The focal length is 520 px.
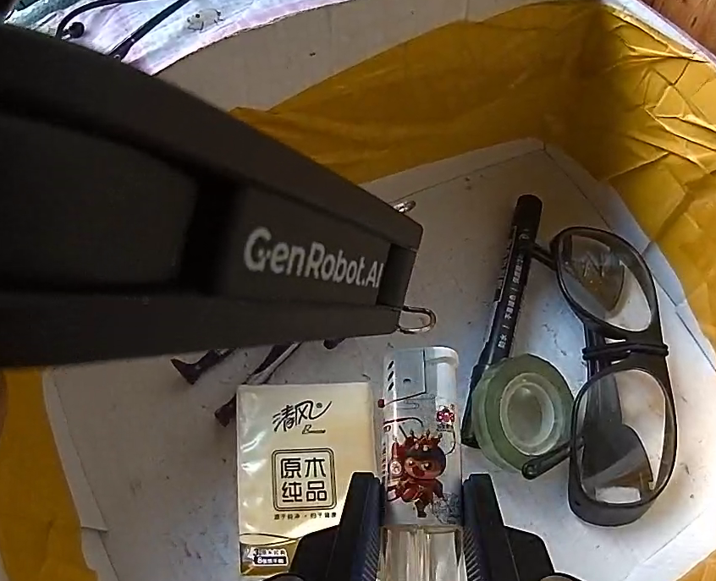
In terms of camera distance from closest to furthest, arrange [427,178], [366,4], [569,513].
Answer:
[366,4] → [569,513] → [427,178]

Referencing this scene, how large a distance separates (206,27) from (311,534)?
39.0 centimetres

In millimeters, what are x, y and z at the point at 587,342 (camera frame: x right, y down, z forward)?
(106, 22, 224)

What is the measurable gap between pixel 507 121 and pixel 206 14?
0.274 meters

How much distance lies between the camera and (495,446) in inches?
7.50

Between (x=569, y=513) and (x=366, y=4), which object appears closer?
(x=366, y=4)

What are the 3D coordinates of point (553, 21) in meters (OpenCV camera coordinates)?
(0.085, -0.127, 0.206)

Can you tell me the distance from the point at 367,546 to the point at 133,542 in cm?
15.0

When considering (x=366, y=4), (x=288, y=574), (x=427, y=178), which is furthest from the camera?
(x=427, y=178)

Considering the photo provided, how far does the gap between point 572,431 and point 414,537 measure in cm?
11.5

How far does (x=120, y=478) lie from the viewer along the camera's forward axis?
20.1cm

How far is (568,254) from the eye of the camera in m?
0.239

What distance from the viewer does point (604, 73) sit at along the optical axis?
21.7 centimetres

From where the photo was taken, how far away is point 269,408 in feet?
0.629

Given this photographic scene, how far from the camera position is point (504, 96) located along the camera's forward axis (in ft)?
0.791

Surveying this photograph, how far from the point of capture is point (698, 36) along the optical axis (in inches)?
14.45

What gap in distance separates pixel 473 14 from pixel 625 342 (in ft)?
0.511

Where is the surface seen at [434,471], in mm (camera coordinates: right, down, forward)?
(17, 42, 115)

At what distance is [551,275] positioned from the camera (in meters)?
0.246

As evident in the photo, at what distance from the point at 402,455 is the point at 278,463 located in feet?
0.254

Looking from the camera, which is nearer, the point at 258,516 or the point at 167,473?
the point at 258,516

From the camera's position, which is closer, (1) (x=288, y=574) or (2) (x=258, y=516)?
(1) (x=288, y=574)

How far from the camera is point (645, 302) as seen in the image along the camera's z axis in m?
0.233
